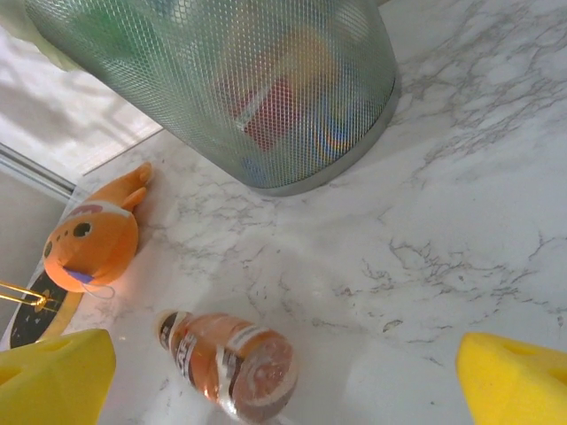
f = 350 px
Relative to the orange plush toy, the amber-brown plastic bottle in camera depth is closer.
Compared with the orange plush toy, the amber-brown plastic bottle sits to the right in the photo.
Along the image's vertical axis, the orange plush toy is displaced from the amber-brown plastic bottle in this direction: up.
